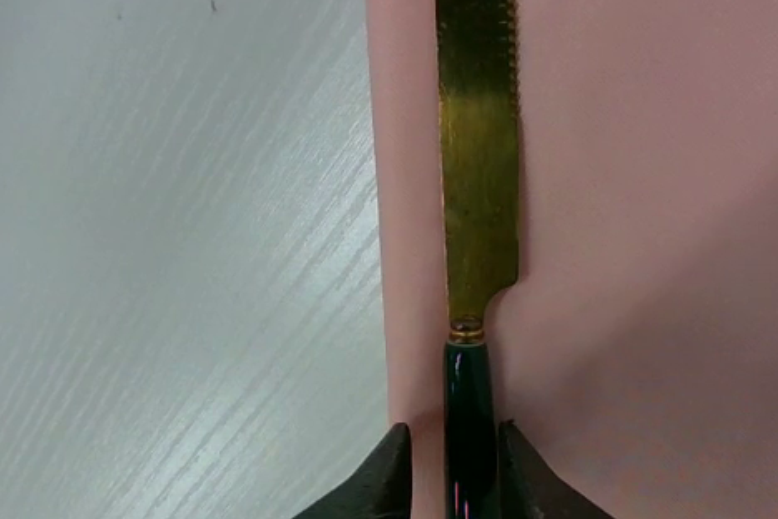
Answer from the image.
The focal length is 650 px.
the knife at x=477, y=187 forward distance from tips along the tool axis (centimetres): 2.7
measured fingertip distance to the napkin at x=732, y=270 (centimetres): 6.8
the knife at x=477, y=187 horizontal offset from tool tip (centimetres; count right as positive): +0.5
